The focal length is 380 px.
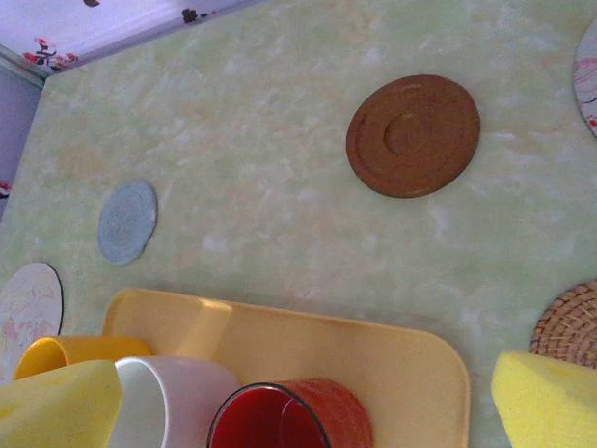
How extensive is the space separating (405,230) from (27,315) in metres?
0.531

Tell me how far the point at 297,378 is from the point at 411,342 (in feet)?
0.327

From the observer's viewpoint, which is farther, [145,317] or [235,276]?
[145,317]

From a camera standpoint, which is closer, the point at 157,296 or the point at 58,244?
the point at 157,296

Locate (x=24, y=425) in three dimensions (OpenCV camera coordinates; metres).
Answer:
(-0.047, 0.035, 0.064)

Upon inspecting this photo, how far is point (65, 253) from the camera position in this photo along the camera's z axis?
51.9 cm

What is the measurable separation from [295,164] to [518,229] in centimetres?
20.2

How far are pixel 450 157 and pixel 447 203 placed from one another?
1.40 inches

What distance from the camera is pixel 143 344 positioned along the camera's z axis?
38.5cm

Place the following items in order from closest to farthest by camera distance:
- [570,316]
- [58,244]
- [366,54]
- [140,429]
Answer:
[570,316] → [140,429] → [366,54] → [58,244]

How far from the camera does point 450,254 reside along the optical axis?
28.3 centimetres

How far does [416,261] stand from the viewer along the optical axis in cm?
29.3

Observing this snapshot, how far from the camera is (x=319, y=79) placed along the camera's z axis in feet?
1.272

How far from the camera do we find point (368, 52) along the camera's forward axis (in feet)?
1.207

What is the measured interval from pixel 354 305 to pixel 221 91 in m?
0.305

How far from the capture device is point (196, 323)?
1.227ft

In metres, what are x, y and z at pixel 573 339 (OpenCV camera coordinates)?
(0.172, 0.072, 0.231)

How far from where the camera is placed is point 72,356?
1.012ft

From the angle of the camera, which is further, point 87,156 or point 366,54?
point 87,156

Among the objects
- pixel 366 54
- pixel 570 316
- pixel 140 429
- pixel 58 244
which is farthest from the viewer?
pixel 58 244

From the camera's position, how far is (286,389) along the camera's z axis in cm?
22.3

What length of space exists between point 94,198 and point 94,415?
50.6 centimetres

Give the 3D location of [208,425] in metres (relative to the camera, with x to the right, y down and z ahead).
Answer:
(-0.066, 0.147, 0.272)
